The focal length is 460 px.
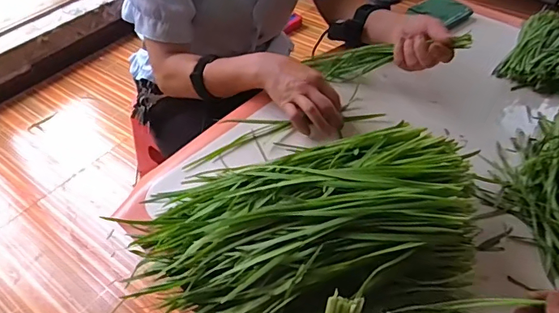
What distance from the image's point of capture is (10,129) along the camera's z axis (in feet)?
5.734

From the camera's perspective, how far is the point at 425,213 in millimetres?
470

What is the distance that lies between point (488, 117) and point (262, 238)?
0.418 meters

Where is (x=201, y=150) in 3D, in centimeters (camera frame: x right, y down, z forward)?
(-11.2, -0.9, 63.9)

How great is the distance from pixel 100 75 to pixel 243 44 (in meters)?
1.401

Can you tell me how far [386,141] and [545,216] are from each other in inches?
7.90

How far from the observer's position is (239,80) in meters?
0.704

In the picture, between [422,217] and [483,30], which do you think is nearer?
[422,217]

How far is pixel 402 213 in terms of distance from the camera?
0.470 meters

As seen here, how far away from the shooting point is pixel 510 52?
2.670 ft

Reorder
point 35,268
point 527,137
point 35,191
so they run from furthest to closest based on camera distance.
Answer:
point 35,191 > point 35,268 > point 527,137

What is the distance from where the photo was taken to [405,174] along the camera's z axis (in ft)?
1.634

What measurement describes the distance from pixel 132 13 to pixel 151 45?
0.254ft

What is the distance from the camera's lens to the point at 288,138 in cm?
65.6

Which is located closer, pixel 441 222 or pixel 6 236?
pixel 441 222

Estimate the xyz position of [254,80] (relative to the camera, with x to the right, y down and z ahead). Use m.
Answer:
(-0.039, -0.114, 0.690)

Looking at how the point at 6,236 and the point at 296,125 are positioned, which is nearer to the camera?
the point at 296,125

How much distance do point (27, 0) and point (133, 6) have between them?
6.428 feet

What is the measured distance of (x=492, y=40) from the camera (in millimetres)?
846

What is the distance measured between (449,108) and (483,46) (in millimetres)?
185

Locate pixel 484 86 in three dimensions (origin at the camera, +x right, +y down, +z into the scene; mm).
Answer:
(316, -108, 751)

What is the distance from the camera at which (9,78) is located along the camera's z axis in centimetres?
184.0

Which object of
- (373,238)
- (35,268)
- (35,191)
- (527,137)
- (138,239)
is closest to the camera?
(373,238)
